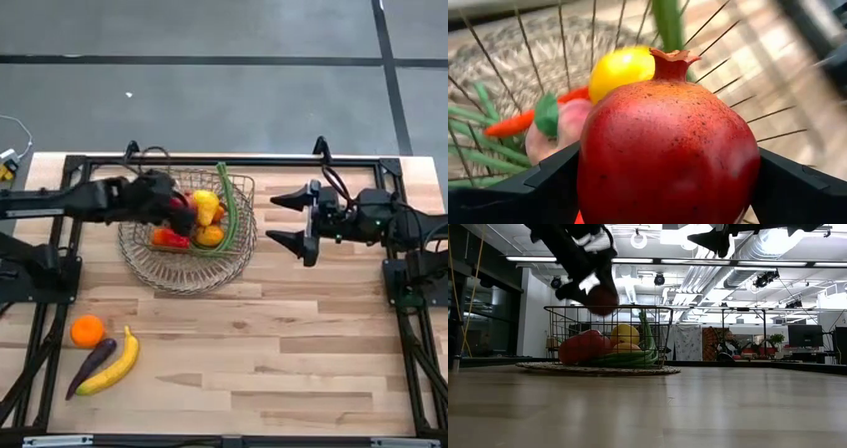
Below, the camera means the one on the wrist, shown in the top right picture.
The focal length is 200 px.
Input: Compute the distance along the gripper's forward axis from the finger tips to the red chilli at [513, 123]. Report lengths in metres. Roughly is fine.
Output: 0.09
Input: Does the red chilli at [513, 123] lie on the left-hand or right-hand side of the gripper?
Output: left
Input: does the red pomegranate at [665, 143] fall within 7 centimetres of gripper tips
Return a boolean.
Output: True
